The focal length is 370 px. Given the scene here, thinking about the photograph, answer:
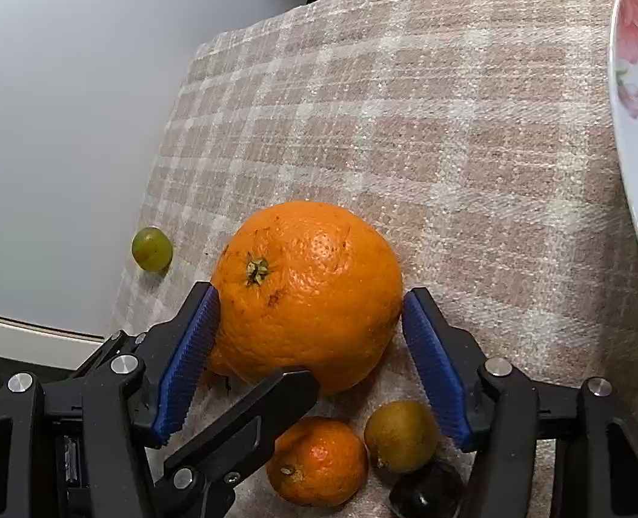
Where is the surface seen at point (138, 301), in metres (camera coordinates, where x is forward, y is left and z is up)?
(0.298, 0.156, -0.042)

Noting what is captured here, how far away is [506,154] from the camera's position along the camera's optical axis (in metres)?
0.125

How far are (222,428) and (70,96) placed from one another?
0.347 meters

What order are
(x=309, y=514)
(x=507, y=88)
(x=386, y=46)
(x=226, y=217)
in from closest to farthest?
(x=507, y=88), (x=309, y=514), (x=386, y=46), (x=226, y=217)

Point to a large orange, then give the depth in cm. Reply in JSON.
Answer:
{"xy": [311, 294], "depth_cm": 10.9}

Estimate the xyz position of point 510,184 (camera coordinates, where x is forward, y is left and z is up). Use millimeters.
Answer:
(123, -71, 25)

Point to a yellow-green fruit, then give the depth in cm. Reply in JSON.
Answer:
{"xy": [402, 434], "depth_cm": 11.2}

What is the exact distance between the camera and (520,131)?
0.121 meters

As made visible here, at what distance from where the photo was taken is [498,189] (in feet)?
0.412

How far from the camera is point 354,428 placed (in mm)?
148

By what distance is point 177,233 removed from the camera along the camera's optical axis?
0.898ft

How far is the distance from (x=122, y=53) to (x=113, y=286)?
25.0 centimetres

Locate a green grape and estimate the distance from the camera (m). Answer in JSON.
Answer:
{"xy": [151, 248], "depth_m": 0.262}

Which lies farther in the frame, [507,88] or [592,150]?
[507,88]

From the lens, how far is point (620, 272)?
0.092m

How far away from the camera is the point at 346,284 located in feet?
0.363

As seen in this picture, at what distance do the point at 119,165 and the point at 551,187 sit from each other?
1.224ft

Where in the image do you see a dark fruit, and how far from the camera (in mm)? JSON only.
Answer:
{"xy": [426, 494], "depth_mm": 103}

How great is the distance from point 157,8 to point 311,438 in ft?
1.373

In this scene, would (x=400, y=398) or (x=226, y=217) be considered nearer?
(x=400, y=398)

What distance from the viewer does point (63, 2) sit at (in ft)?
0.778

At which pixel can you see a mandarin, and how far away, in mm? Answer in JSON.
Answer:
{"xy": [318, 460], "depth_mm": 122}
